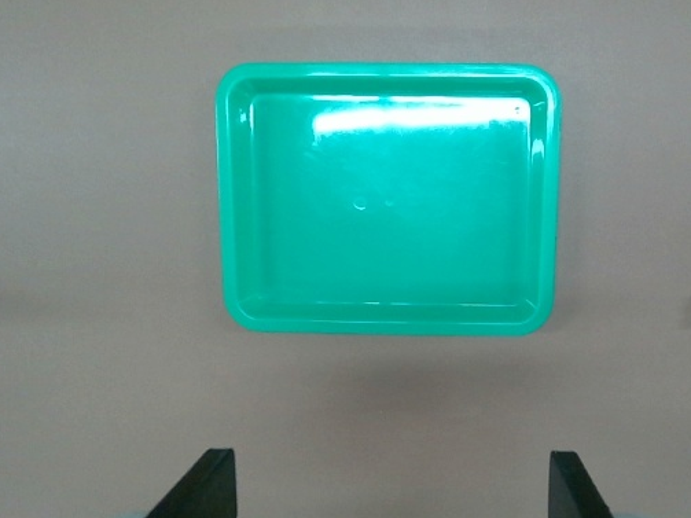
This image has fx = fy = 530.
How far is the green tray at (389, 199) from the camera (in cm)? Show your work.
Real span ~ 32.9 cm
Edges: (219, 197), (557, 201)
Apparent span = sqrt((557 - 219)**2 + (201 - 197)**2) = 338 px
Depth = focal length * real span / apparent span = 530 * 32.9 / 338 = 51.6 cm
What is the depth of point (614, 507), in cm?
58.7
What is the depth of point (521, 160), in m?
0.537
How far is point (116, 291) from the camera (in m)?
0.564
